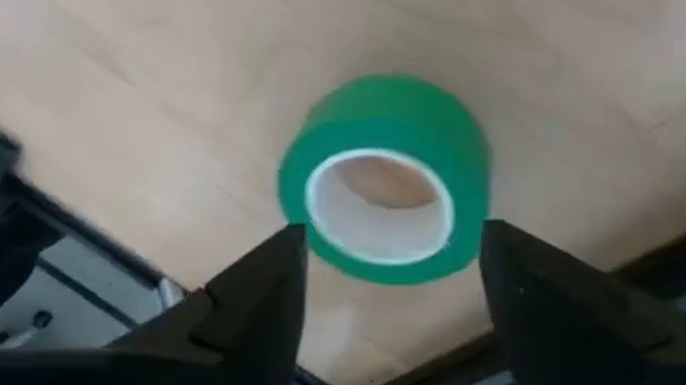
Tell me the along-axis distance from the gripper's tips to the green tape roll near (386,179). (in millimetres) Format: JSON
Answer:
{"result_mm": 64}
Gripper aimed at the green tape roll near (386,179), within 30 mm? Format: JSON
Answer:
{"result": true}
